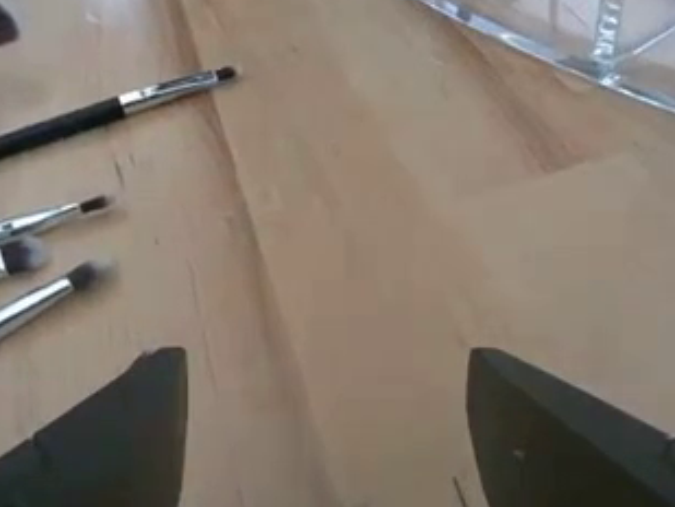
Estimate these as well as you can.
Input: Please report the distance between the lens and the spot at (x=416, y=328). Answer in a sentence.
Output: The z-distance from the camera to the spot at (x=416, y=328) is 149 mm.
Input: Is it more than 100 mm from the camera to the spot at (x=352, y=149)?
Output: Yep.
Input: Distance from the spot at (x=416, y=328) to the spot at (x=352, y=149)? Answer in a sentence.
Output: A string stretched from the spot at (x=352, y=149) to the spot at (x=416, y=328) would measure 62 mm.
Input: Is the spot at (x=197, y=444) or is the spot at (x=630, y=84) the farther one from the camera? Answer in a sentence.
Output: Depth comparison of the spot at (x=197, y=444) and the spot at (x=630, y=84): the farther is the spot at (x=630, y=84).
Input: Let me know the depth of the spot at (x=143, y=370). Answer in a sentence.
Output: Seen from the camera, the spot at (x=143, y=370) lies at a depth of 92 mm.
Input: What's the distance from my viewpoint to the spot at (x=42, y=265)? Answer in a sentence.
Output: Relative to the camera, the spot at (x=42, y=265) sits at a depth of 173 mm.
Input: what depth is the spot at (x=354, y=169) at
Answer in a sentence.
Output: In this image, the depth of the spot at (x=354, y=169) is roughly 186 mm.
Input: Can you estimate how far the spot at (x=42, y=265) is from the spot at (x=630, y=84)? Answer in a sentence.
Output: In the real scene, the spot at (x=630, y=84) and the spot at (x=42, y=265) are separated by 161 mm, point to point.
